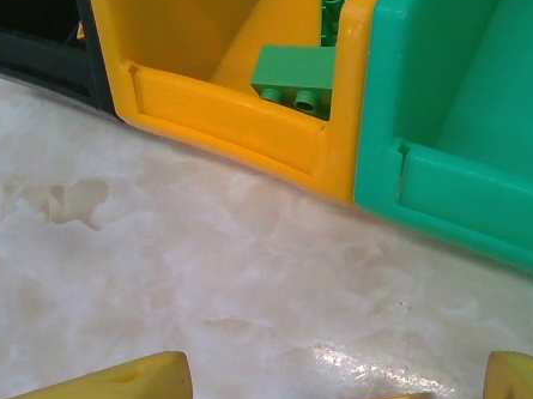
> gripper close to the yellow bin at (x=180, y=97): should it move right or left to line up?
Left
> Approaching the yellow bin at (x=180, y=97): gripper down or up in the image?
Up
